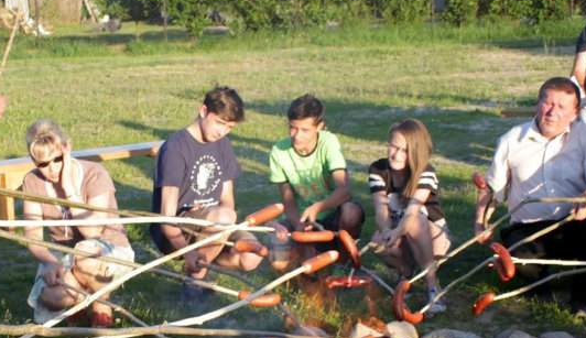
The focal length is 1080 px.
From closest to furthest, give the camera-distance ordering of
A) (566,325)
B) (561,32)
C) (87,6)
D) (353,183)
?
(566,325)
(353,183)
(561,32)
(87,6)

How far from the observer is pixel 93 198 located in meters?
5.98

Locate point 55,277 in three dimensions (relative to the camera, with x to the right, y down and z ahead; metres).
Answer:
(-1.31, 0.61, 5.87)

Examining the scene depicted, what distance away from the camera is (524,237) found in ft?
21.5

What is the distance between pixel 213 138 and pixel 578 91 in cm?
215

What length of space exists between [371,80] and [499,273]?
11.6 metres

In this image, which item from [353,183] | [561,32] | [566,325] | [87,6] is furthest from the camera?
[87,6]

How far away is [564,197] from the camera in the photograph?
6265 millimetres

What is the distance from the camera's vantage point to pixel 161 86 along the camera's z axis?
18289mm

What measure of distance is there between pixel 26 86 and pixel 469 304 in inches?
551

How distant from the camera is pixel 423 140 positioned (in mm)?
6547

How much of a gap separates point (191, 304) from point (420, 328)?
1333mm

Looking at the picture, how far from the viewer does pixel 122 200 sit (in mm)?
9257

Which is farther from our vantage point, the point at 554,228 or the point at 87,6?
the point at 87,6

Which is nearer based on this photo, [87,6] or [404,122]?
[404,122]

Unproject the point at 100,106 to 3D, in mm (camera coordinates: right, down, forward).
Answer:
(-2802, -918, 15563)

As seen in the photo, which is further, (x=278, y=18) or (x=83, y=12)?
(x=83, y=12)

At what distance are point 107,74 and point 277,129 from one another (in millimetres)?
8959

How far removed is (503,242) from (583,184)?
1.96 ft

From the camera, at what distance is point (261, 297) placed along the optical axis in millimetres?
4818

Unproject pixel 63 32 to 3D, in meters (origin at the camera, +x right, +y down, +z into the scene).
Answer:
(-7.68, -4.59, 35.54)

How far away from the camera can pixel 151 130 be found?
13109 mm

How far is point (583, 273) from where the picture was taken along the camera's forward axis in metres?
6.12
